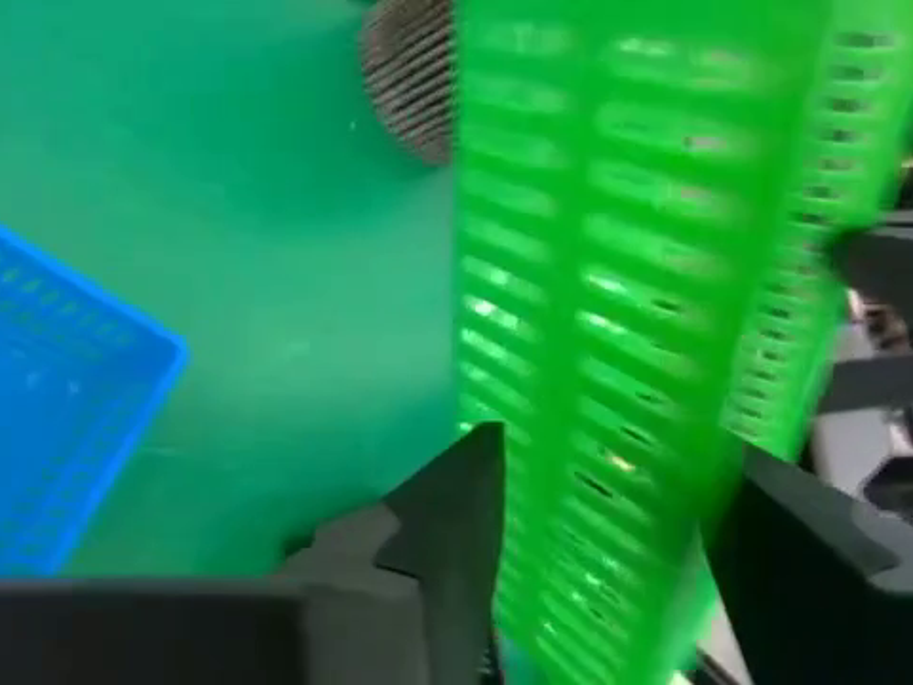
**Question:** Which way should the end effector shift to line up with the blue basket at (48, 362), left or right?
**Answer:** Left.

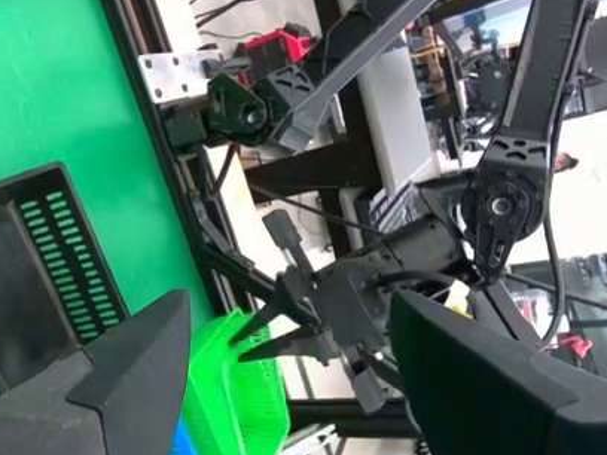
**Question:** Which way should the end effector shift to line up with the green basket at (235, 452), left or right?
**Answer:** Left.

